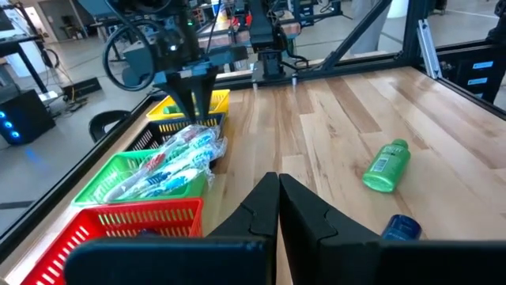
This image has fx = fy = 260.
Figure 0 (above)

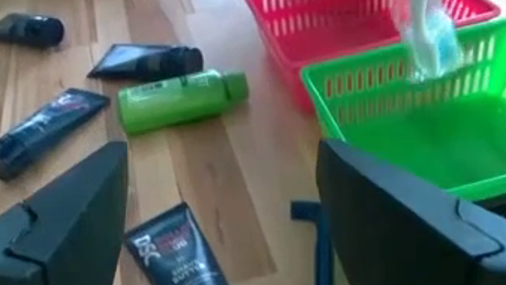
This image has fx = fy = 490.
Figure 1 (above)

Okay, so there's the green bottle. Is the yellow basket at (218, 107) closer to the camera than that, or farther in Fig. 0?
farther
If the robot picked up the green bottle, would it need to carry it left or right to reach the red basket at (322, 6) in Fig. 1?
right
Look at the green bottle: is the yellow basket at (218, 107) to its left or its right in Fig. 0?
left
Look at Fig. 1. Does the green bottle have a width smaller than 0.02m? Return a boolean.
false
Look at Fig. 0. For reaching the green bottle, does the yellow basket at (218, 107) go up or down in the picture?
down
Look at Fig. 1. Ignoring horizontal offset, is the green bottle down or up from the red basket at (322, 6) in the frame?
down
